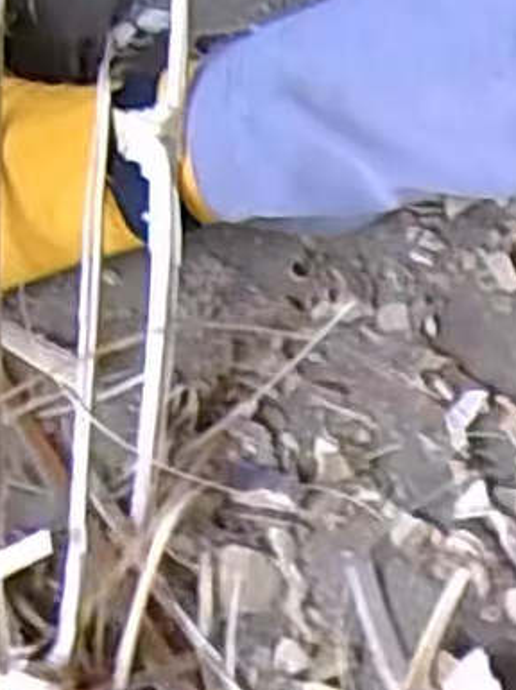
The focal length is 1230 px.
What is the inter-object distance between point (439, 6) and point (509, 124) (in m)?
0.053

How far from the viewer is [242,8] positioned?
67.8 centimetres

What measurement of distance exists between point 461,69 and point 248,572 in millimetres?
213

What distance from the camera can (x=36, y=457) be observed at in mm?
529

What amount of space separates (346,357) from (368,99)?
13.4 centimetres

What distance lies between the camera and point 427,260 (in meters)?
0.585

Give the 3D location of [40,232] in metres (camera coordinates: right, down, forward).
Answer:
(-0.091, -0.048, 0.523)

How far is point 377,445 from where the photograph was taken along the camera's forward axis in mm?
536

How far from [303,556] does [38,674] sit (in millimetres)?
111

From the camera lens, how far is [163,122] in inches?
19.56

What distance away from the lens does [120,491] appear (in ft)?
1.713

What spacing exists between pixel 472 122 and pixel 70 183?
0.566 ft

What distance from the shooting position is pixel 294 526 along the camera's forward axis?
1.693 ft

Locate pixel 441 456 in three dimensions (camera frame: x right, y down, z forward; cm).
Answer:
(7.8, 4.6, 53.1)

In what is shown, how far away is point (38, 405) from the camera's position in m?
0.539

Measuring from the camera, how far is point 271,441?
1.752 ft

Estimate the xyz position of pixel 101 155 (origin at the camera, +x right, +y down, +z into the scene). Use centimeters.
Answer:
(-6.4, -7.8, 50.5)
